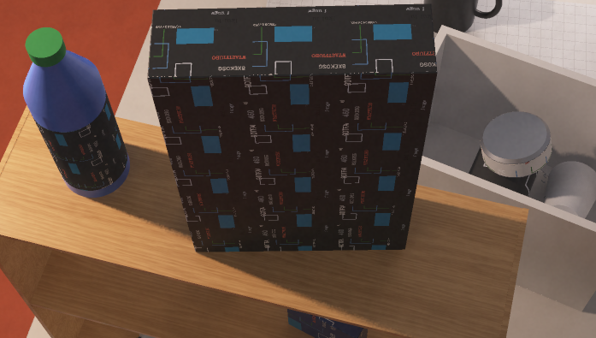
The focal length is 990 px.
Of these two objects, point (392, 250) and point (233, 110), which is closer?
point (233, 110)

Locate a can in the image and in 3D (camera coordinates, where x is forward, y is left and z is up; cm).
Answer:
[516, 144], at (122.0, -26.6, 3.0)

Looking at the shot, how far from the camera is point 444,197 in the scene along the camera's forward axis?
0.955 m

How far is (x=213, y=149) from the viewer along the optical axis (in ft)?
2.491

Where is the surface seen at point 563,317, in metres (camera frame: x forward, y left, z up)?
(1.325, -0.352, -0.197)

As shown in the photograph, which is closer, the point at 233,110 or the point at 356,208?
the point at 233,110

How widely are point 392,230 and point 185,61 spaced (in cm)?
29.7

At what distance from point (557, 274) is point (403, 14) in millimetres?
675

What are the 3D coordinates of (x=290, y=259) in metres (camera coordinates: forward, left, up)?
(0.927, 0.007, -0.084)

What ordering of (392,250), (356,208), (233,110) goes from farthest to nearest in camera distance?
(392,250) > (356,208) > (233,110)

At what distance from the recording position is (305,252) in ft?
3.053

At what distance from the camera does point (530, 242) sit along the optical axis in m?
1.231

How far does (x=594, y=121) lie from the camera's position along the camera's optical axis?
1.294 meters

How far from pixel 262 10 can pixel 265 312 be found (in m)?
0.500

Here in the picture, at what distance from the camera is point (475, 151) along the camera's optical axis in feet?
4.732

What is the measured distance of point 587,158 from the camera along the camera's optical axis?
1.370 meters

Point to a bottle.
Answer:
(74,116)

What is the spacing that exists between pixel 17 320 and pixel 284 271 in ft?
4.980

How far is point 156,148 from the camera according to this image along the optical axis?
98.7 cm

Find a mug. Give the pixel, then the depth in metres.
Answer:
(457, 1), 1.467 metres
